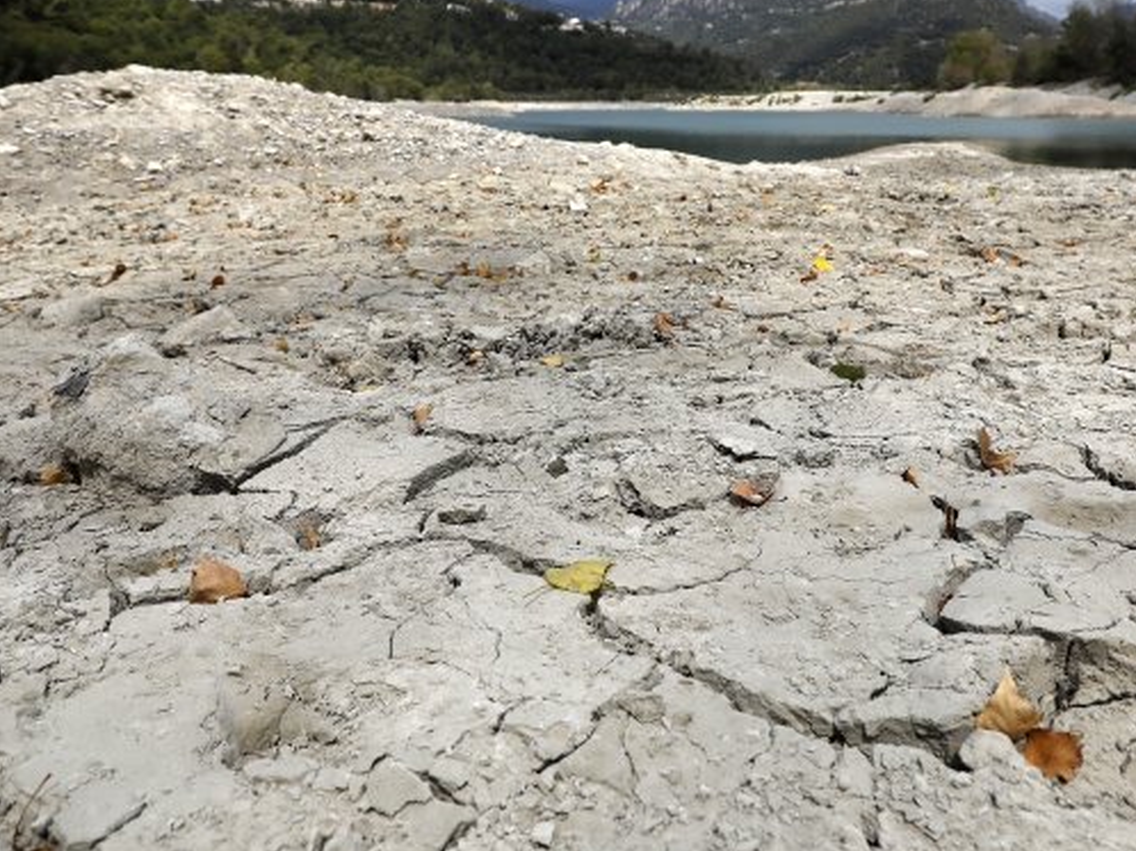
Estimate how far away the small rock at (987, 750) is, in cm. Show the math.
Opposite edges: (958, 757), (1019, 752)
Physical size ≈ 3.5 cm
Size in pixels = √((1019 − 958)² + (757 − 752)²) = 61 px
Focal length ≈ 830 px
Distance from the camera = focal length × physical size ÷ size in pixels = 830 × 3.5 ÷ 61 = 47.6 cm
